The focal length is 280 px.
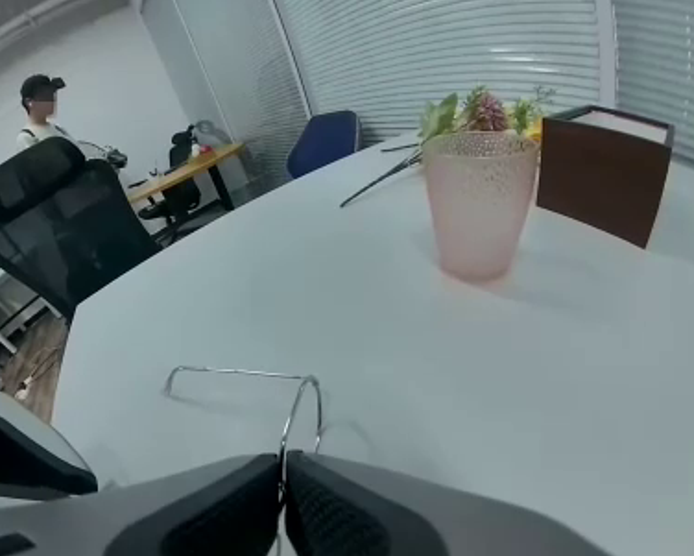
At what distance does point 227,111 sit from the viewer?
1653mm

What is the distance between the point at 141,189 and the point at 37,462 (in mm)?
1783

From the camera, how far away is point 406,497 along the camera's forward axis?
6.2cm

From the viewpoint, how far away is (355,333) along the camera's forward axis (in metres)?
0.198

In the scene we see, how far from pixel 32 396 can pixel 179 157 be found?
2.272 meters

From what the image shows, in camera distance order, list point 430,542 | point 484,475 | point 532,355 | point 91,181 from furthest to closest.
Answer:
point 91,181 → point 532,355 → point 484,475 → point 430,542

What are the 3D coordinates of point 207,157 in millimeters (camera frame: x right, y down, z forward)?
(-734, -689, 1381)

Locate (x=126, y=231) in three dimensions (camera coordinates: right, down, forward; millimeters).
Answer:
(-745, -187, 780)

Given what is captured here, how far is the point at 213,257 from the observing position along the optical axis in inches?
13.81

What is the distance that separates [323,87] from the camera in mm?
1008

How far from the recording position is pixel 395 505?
0.058 m

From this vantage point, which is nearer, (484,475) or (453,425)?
(484,475)

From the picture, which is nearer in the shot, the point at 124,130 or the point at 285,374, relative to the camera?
the point at 285,374

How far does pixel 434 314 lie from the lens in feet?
0.654

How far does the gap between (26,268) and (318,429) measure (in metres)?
1.036

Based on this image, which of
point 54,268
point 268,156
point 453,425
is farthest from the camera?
point 268,156

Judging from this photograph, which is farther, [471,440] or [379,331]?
[379,331]

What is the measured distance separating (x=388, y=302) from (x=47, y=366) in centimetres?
255.7

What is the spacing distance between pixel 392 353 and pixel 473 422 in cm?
6.4

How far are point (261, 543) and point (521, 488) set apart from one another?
0.116 meters

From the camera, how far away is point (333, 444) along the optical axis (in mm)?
134

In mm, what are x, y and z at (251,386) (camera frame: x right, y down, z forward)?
(-63, 74, 172)

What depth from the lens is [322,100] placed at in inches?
41.47
